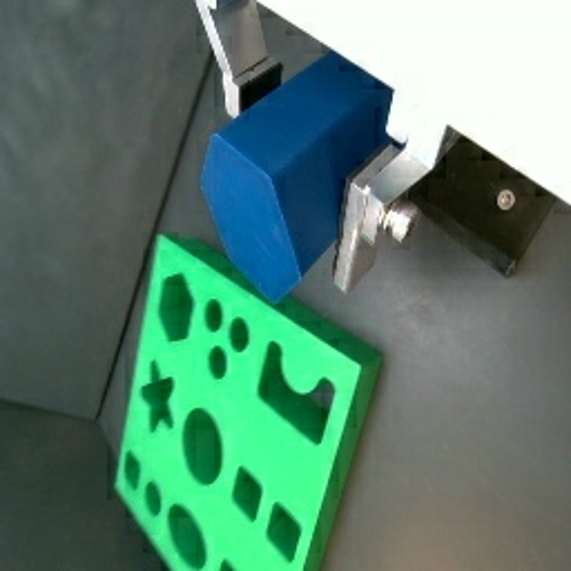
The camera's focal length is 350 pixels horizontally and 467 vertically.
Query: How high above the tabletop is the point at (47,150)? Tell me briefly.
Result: The point at (47,150) is 0.101m above the tabletop.
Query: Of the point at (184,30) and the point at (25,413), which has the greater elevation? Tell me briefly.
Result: The one that's higher is the point at (25,413).
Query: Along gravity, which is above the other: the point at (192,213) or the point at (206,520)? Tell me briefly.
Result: The one that's higher is the point at (206,520).
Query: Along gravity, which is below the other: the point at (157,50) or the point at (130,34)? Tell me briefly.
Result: The one that's lower is the point at (157,50).
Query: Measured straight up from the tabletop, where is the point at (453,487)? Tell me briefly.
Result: The point at (453,487) is 0.000m above the tabletop.
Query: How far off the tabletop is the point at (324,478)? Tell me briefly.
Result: The point at (324,478) is 0.049m above the tabletop.
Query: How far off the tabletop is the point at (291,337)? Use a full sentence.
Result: Relative to the tabletop, the height of the point at (291,337) is 0.049m.
